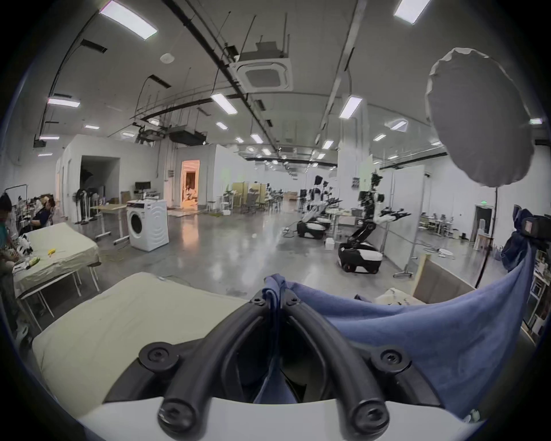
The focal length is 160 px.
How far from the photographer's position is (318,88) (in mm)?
4581

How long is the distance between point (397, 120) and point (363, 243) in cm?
662.8

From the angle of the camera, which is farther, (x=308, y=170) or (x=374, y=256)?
(x=308, y=170)

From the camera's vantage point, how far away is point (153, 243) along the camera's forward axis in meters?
2.30

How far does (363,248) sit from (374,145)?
6.21 m

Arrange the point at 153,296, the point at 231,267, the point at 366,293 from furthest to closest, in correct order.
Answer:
the point at 231,267, the point at 366,293, the point at 153,296

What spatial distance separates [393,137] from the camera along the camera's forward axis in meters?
5.61

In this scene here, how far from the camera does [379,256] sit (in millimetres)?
2171

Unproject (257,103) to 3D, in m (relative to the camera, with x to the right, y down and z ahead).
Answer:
(-0.801, -5.256, 6.038)

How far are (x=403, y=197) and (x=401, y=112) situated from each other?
18.310 ft

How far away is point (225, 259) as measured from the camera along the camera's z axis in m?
2.46

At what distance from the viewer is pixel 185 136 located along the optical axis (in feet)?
17.94

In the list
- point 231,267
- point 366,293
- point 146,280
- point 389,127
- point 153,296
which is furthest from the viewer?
point 389,127

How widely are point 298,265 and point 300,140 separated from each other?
6.79m

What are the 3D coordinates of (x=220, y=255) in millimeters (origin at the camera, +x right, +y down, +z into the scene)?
(-932, 578, 2612)

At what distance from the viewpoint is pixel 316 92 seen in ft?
15.83

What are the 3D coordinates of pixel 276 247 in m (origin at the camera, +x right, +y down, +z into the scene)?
(0.014, 0.531, 3.232)

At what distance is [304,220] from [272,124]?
19.026 ft

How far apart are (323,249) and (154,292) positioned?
303.3cm

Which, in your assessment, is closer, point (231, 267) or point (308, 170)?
point (231, 267)

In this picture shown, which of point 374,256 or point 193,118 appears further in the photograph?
point 193,118

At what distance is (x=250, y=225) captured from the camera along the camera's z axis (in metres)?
4.93

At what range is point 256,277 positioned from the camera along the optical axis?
2.06 m
